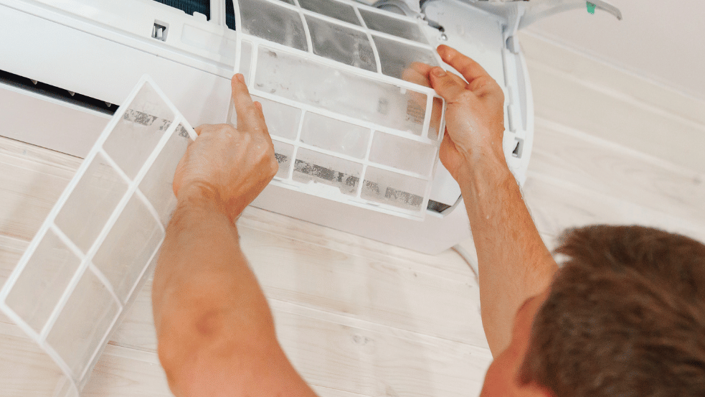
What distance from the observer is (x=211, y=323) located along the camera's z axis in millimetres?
710

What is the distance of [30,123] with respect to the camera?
1.08 meters

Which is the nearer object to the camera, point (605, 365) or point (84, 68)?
point (605, 365)

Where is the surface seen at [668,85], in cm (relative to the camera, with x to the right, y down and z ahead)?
(61, -22, 185)

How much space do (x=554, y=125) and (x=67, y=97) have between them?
0.90 metres

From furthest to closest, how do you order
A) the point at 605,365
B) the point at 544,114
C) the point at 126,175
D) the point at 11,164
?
the point at 544,114, the point at 11,164, the point at 126,175, the point at 605,365

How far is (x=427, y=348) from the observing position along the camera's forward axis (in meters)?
1.36

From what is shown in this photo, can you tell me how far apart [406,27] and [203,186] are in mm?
449

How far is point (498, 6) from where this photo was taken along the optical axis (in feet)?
4.39

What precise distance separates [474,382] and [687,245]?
70 centimetres

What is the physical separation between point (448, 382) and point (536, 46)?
67cm

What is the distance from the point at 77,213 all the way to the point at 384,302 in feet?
1.87

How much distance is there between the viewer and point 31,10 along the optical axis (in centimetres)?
94

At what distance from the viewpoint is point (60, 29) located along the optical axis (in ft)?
3.15

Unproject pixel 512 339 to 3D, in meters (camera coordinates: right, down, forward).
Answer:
(0.13, 0.12, 0.78)

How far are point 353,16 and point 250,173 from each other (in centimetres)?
32

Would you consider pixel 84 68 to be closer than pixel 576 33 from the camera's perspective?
Yes

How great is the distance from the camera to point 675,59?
1.78 metres

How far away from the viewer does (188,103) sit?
3.45ft

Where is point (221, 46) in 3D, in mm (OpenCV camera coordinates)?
(-145, -167, 1039)

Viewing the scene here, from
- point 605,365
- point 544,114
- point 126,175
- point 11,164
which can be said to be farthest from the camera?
point 544,114

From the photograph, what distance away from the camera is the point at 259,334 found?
2.32 ft

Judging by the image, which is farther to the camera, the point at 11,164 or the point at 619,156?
the point at 619,156
